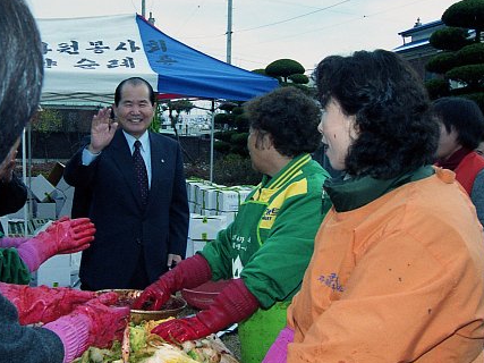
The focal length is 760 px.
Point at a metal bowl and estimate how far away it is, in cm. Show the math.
Position in the image: (149, 314)
Edge pixels: (96, 293), (186, 309)
Size in the image = sqrt((186 - 96)**2 + (309 - 293)**2) = 91 px
True size ~ 32.8 cm
Depth = focal length * true size / size in the image = 760 * 32.8 / 91 = 273.9 cm
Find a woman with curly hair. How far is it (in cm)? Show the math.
Position in the image: (257, 233)
Edge pixels: (212, 332), (310, 99)
Size in the image = sqrt((310 - 212)**2 + (332 - 99)**2) = 253 px
True size ~ 81.7 cm
Depth = focal length * true size / size in the image = 760 * 81.7 / 253 = 245.4 cm
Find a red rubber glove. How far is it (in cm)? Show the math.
Position in the image: (212, 315)
Edge pixels: (161, 337), (253, 296)
Size in the image = sqrt((253 - 161)**2 + (337 - 296)**2) = 101 px
True size ~ 30.1 cm
Depth = focal length * true size / size in the image = 760 * 30.1 / 101 = 226.5 cm
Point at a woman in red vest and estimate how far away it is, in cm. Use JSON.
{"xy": [474, 179], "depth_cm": 319.3}
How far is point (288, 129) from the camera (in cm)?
254.1
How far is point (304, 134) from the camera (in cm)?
254.5
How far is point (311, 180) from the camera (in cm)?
241.2
